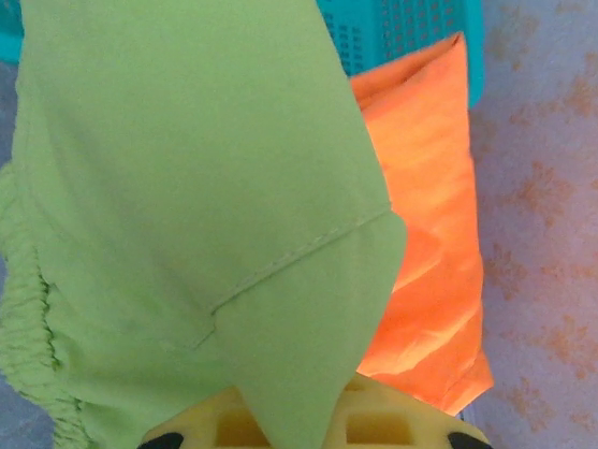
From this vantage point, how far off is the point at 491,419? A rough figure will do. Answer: Around 47 centimeters
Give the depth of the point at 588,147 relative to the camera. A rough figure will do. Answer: Around 32 centimeters
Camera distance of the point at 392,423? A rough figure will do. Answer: Around 7 centimeters
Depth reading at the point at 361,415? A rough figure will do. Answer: Around 7 centimeters
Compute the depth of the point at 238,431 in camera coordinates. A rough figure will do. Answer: Around 7 centimeters
